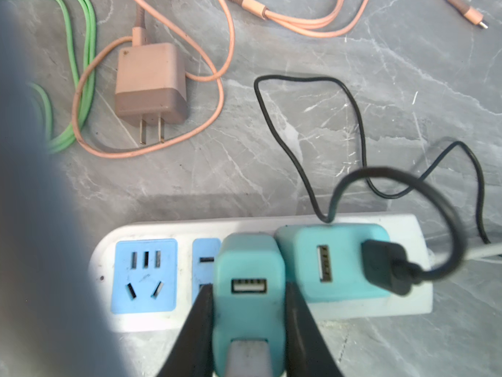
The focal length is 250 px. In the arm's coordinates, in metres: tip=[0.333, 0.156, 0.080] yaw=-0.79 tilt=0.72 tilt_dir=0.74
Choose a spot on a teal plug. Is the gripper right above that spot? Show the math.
Teal plug: at (249, 308)
Going straight down, the gripper lands at: (252, 297)
Error right in the picture ~ -0.001 m
Error up in the picture ~ 0.000 m
Picture right, in the arm's axes = (cos(yaw), sin(yaw)) = (cos(-0.79), sin(-0.79)) = (0.704, -0.710)
Picture up, in the arm's axes = (-sin(yaw), cos(yaw)) = (0.710, 0.704)
Move = error right * picture right + error up * picture up = -0.001 * (0.704, -0.710) + 0.000 * (0.710, 0.704) = (-0.001, 0.001) m
Goal = tip + move = (0.333, 0.156) + (-0.001, 0.001) = (0.332, 0.157) m
Distance to move = sqrt((-0.001)**2 + 0.001**2) = 0.001 m
Lined up (within 0.02 m)? 0.001 < 0.02, so yes
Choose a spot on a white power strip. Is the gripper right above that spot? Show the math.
White power strip: at (144, 228)
Going straight down, the gripper lands at: (252, 297)
Error right in the picture ~ -0.060 m
Error up in the picture ~ 0.024 m
Picture right, in the arm's axes = (cos(yaw), sin(yaw)) = (cos(-0.79), sin(-0.79)) = (0.704, -0.710)
Picture up, in the arm's axes = (-sin(yaw), cos(yaw)) = (0.710, 0.704)
Move = error right * picture right + error up * picture up = -0.060 * (0.704, -0.710) + 0.024 * (0.710, 0.704) = (-0.025, 0.059) m
Goal = tip + move = (0.333, 0.156) + (-0.025, 0.059) = (0.308, 0.215) m
Distance to move = sqrt((-0.025)**2 + 0.059**2) = 0.064 m
Lined up (within 0.02 m)? 0.064 >= 0.02, so no
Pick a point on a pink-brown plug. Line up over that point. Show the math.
Pink-brown plug: at (149, 83)
Going straight down, the gripper lands at: (252, 297)
Error right in the picture ~ -0.066 m
Error up in the picture ~ 0.107 m
Picture right, in the arm's axes = (cos(yaw), sin(yaw)) = (cos(-0.79), sin(-0.79)) = (0.704, -0.710)
Picture up, in the arm's axes = (-sin(yaw), cos(yaw)) = (0.710, 0.704)
Move = error right * picture right + error up * picture up = -0.066 * (0.704, -0.710) + 0.107 * (0.710, 0.704) = (0.030, 0.122) m
Goal = tip + move = (0.333, 0.156) + (0.030, 0.122) = (0.363, 0.278) m
Distance to move = sqrt(0.030**2 + 0.122**2) = 0.126 m
Lined up before moving (within 0.02 m)? 0.126 >= 0.02, so no
